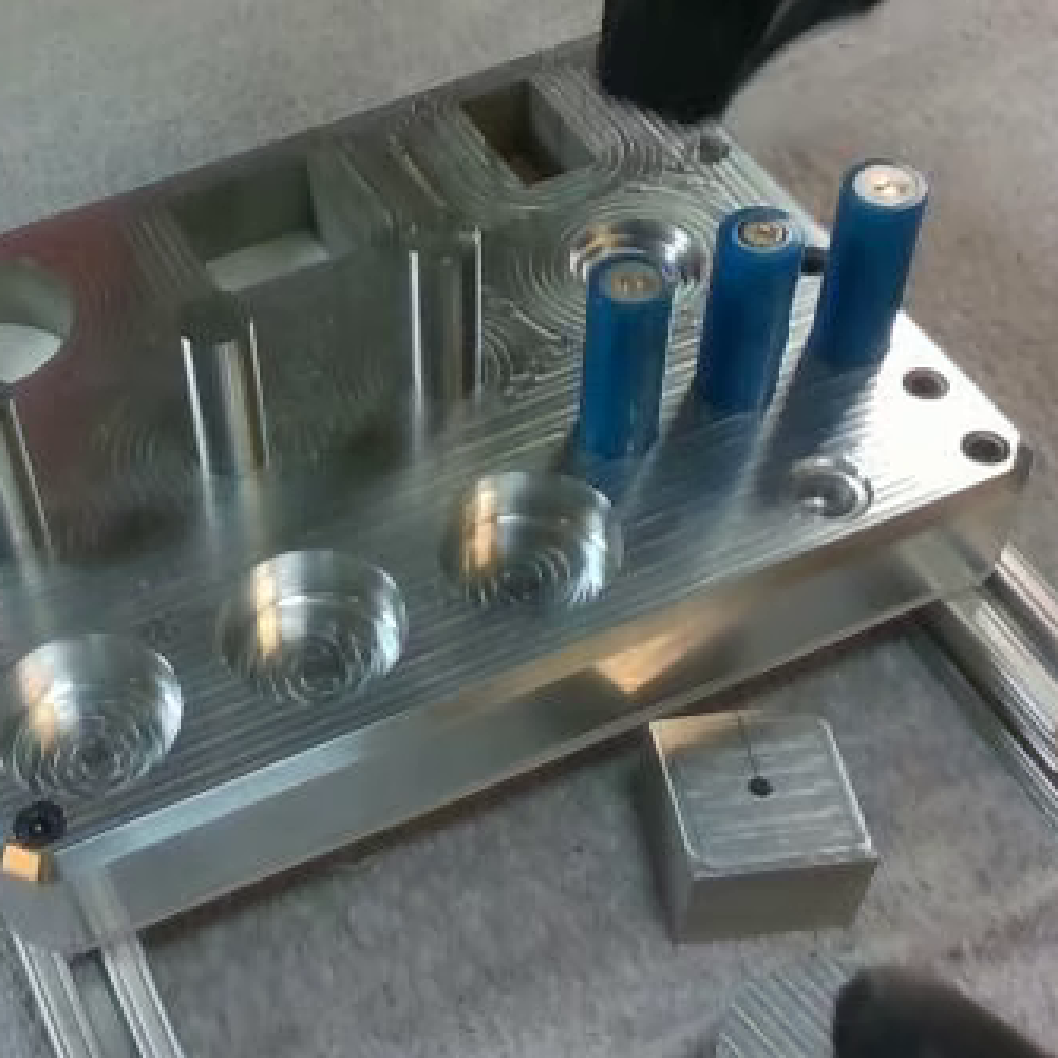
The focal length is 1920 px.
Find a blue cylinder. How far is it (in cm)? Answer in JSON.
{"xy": [882, 197], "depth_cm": 41.3}
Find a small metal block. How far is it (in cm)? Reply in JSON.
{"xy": [749, 803], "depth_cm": 40.9}
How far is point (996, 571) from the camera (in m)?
0.45
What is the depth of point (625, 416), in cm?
42.5
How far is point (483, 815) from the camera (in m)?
0.45
